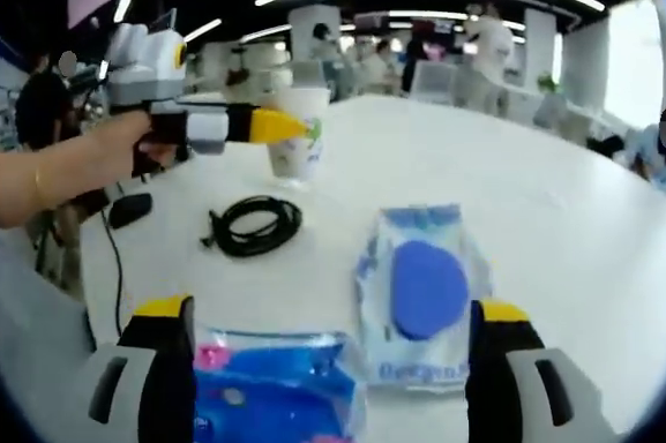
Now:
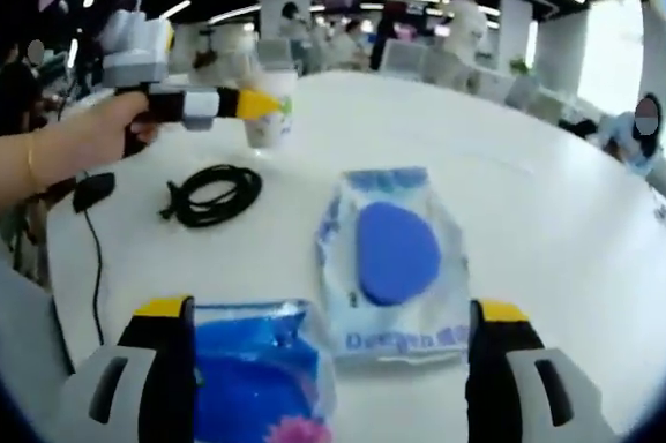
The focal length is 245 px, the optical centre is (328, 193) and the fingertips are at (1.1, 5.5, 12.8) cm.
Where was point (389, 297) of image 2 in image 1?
[419, 331]
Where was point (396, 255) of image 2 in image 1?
[428, 292]
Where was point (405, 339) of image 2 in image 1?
[430, 371]
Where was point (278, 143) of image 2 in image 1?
[308, 172]
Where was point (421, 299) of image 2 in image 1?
[448, 334]
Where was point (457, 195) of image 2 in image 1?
[487, 230]
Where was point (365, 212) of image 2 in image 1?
[400, 250]
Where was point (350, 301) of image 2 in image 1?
[384, 335]
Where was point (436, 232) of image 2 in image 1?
[467, 269]
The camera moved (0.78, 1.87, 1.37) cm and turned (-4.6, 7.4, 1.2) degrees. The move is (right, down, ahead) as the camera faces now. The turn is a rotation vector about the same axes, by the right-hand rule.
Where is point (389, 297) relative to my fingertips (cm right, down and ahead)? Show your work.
Same point in image 1: (419, 331)
Lens distortion: too large to triangulate
Depth: about 16.3 cm
Right of the camera: about 4.5 cm
Down from the camera: about 7.5 cm
From the fingertips = (right, down, depth) - fingertips = (4.5, 7.5, 16.3) - (1.1, 5.5, 12.8) = (3.4, 2.0, 3.5) cm
Is that point where the fingertips would close? no
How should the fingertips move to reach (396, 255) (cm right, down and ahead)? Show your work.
Same point in image 1: (428, 292)
Lens distortion: too large to triangulate
Depth: about 19.3 cm
Right of the camera: about 5.7 cm
Down from the camera: about 5.1 cm
From the fingertips = (right, down, depth) - fingertips = (5.7, 5.1, 19.3) - (1.1, 5.5, 12.8) = (4.6, -0.4, 6.5) cm
Is that point where the fingertips would close? no
